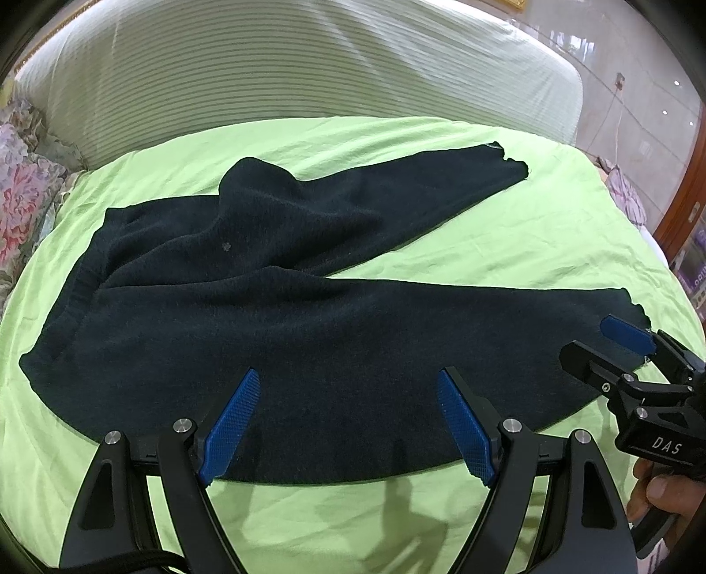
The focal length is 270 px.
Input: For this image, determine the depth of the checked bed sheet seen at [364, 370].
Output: not in view
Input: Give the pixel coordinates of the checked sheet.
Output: checked sheet not visible
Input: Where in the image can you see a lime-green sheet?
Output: [508, 247]
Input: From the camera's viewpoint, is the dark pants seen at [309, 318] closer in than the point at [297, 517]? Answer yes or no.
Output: no
